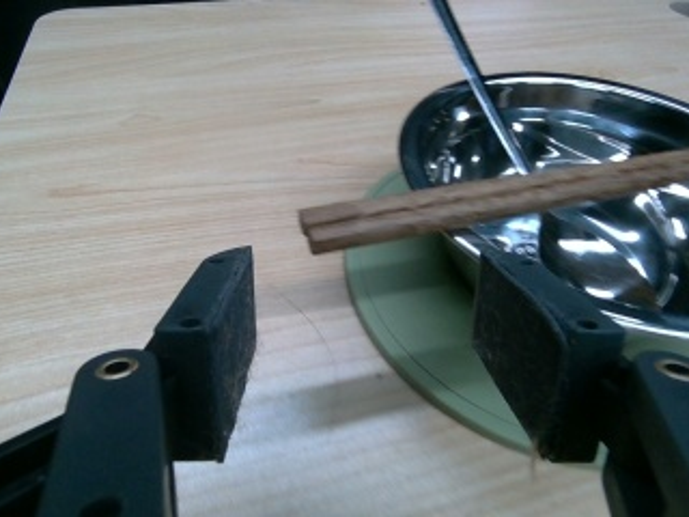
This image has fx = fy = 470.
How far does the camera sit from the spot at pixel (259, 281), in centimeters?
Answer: around 17.9 centimeters
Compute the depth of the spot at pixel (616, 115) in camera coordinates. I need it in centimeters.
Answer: around 19.9 centimeters
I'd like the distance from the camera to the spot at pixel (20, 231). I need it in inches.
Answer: around 7.3 inches
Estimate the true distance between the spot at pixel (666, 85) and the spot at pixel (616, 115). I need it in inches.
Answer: around 6.6 inches
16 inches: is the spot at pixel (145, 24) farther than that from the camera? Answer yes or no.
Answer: no
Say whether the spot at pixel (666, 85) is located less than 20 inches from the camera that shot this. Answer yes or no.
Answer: yes
